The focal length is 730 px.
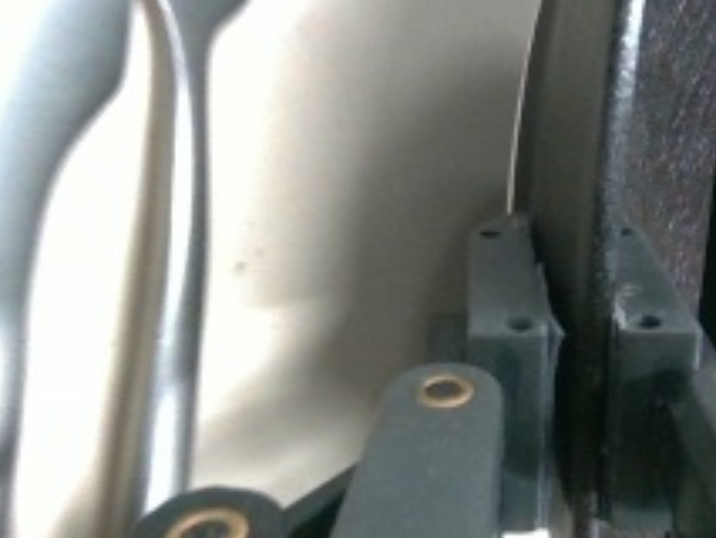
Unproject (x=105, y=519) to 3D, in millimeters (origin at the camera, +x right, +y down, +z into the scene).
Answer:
(-27, 27, 88)

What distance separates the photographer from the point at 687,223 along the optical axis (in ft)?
0.706

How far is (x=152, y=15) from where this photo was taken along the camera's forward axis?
0.086 meters

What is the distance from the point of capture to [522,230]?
102mm

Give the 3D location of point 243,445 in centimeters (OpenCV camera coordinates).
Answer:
(-1.5, 2.4, 10.6)

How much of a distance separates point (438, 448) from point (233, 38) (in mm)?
61

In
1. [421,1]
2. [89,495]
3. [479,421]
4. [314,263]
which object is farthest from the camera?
[421,1]

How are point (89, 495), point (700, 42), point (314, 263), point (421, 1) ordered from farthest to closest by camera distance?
point (700, 42) → point (421, 1) → point (314, 263) → point (89, 495)

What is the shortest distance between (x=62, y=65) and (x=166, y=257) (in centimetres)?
2.4

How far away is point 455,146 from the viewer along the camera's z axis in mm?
157

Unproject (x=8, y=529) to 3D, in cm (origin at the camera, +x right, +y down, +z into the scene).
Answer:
(-3.3, 2.5, 7.8)

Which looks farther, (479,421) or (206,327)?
(206,327)

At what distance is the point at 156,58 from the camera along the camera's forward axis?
0.087 m

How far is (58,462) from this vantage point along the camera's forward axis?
0.269ft

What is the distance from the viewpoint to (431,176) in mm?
147

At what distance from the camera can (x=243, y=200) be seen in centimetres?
10.2

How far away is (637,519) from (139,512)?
5.7 cm

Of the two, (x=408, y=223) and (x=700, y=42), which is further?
(x=700, y=42)

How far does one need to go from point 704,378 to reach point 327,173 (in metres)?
0.068

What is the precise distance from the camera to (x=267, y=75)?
0.339 ft

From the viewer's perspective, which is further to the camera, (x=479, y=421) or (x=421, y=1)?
(x=421, y=1)
